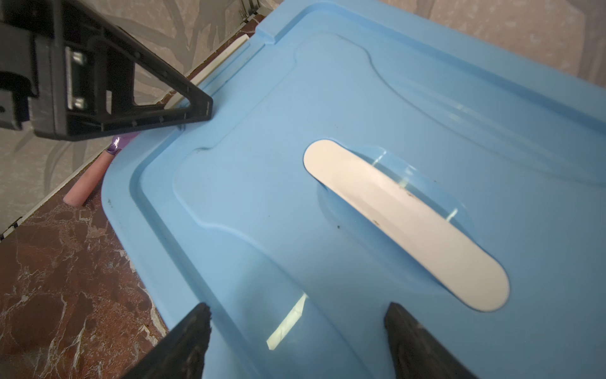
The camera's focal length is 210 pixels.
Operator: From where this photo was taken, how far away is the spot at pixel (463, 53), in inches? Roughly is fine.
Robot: Roughly 5 inches from the viewpoint.
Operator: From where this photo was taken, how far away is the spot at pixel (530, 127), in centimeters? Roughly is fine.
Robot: Maybe 12 centimeters.
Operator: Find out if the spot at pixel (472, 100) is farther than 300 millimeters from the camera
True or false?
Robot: False.
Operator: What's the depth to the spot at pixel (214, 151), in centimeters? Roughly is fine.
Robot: Roughly 14 centimeters.
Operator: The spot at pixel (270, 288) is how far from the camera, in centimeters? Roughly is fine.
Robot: The spot at pixel (270, 288) sits about 11 centimeters away.
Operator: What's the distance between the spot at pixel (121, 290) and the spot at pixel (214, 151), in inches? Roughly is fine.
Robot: I'd say 12 inches.
